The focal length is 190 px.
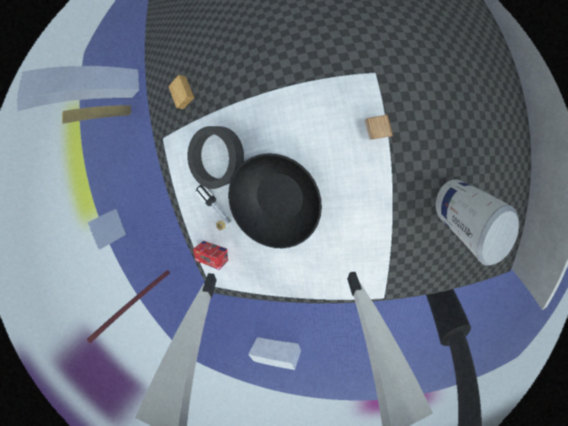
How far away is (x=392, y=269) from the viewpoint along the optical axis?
0.871 feet

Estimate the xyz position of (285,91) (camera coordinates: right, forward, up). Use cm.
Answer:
(0.2, 22.1, 16.7)

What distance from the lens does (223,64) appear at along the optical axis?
0.227m

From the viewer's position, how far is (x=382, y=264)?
0.268 meters

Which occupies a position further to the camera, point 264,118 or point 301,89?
point 264,118

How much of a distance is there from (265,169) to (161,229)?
6.556 ft

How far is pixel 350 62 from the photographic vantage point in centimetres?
18.0

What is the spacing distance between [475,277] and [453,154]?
0.818 feet

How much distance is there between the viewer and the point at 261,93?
23.2cm

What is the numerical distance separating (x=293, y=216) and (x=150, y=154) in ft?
5.970

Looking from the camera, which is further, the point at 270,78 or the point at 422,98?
the point at 270,78

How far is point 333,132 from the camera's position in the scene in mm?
225

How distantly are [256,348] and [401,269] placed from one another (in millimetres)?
2157

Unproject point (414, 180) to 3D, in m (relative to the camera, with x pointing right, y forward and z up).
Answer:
(0.177, 0.211, 0.044)

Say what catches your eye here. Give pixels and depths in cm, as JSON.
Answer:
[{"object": "block", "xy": [378, 127], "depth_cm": 18.2}, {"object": "nut", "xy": [220, 226], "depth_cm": 33.8}, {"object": "can", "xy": [478, 220], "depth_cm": 10.9}, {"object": "bowl", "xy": [274, 201], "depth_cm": 28.2}, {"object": "screwdriver", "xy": [211, 201], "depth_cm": 30.3}, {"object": "box", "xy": [211, 255], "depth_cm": 32.9}]

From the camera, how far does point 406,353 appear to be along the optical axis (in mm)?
1374

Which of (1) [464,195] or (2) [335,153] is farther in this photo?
(2) [335,153]

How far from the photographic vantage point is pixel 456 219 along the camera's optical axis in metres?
0.149
